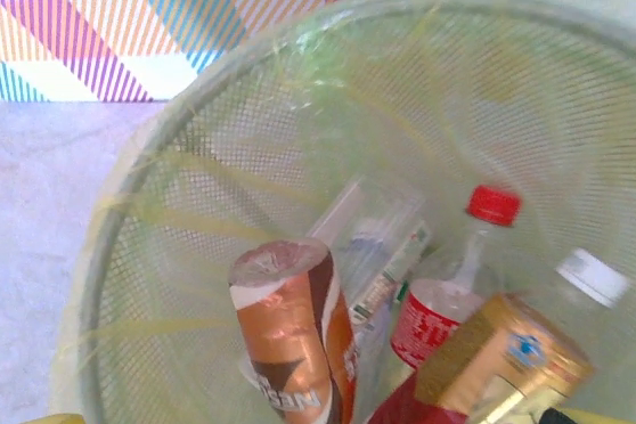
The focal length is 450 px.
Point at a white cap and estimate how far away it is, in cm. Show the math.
Location: (581, 269)
Edge pixels: (583, 291), (602, 262)
Span in the image = √((602 − 583)² + (291 − 262)²) = 35 px
Real span ≈ 1.7 cm
Depth = focal length × real span ÷ span in the image = 450 × 1.7 ÷ 35 = 21.9 cm
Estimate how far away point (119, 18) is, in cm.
46.0
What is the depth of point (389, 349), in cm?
33.4
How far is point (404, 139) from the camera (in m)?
0.273
